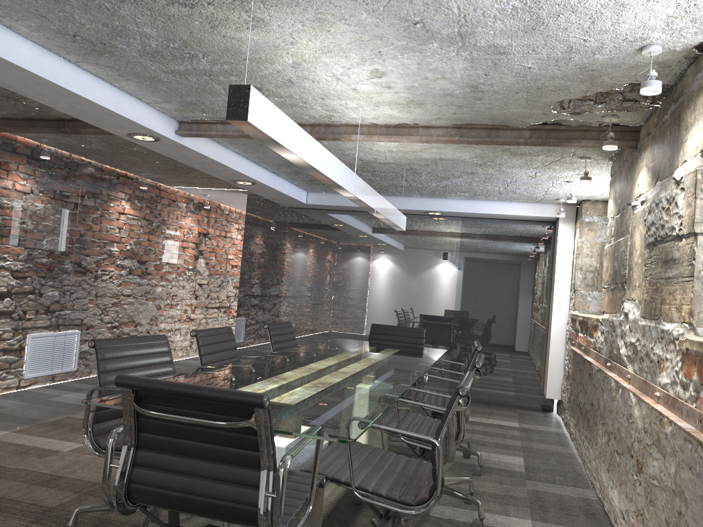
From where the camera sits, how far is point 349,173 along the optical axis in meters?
3.10

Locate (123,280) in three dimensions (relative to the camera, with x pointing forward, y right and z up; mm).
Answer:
(5125, -1916, -142)

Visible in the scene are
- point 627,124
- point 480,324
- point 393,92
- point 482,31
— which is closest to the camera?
point 482,31

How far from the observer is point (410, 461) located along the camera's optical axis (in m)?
2.56

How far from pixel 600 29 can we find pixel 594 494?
279 centimetres

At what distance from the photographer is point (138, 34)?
2.62 meters

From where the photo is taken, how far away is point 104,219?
4.81 meters

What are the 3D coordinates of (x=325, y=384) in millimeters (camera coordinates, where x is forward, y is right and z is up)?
(2660, -115, -529)

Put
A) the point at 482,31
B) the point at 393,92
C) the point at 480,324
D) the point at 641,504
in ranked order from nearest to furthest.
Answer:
1. the point at 482,31
2. the point at 641,504
3. the point at 393,92
4. the point at 480,324

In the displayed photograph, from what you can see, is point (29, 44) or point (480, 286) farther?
point (480, 286)

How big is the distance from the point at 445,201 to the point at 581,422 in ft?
8.84

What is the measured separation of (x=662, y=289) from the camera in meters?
2.58

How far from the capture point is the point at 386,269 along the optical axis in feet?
22.8

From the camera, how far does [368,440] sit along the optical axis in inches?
155

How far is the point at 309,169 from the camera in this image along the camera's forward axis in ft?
8.48

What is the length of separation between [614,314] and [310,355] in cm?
183

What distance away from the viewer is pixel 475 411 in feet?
20.0

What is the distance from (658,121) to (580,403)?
2.54 meters

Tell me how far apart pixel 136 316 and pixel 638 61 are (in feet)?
14.4

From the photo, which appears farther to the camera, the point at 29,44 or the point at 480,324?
the point at 480,324

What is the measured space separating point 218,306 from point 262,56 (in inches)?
177

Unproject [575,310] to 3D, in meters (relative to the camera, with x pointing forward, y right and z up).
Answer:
(5.75, 2.12, -0.44)

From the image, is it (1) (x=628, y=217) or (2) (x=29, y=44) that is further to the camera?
(1) (x=628, y=217)
